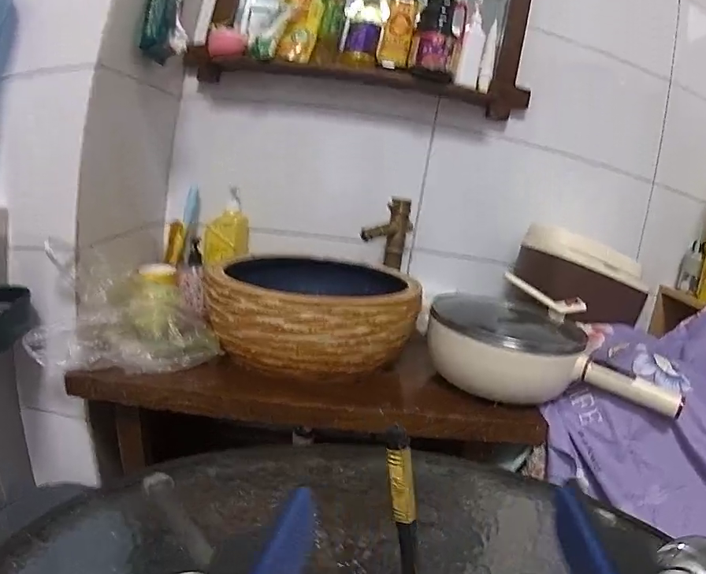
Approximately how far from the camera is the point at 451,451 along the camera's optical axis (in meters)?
0.74

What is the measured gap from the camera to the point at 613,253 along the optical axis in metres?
0.92

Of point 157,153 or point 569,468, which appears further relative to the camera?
point 157,153

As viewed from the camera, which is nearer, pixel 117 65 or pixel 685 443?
pixel 685 443

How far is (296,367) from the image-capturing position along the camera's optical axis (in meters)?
0.73

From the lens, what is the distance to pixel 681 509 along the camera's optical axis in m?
0.56

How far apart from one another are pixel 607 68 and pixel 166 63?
3.368 feet

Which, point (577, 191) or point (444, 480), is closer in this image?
point (444, 480)

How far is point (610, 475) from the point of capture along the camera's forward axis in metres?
0.64

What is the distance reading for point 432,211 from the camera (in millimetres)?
1100

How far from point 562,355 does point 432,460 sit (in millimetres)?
279

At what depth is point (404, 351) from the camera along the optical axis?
36.87 inches

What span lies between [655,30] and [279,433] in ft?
4.38

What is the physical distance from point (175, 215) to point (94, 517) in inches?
32.24

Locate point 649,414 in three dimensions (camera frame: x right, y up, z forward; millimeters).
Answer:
(477, -196, 655)

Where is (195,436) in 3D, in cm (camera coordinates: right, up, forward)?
(-29.6, -25.9, 82.3)

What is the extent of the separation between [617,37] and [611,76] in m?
0.12

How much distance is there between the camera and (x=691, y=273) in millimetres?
1056

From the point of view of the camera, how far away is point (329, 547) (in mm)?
403

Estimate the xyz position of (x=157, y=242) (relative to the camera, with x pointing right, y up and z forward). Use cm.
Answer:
(-45.6, 11.5, 106.5)

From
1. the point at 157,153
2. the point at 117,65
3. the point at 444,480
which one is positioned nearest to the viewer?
the point at 444,480

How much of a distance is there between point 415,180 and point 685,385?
71.5 centimetres

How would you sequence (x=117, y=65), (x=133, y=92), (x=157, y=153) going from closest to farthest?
(x=117, y=65)
(x=133, y=92)
(x=157, y=153)
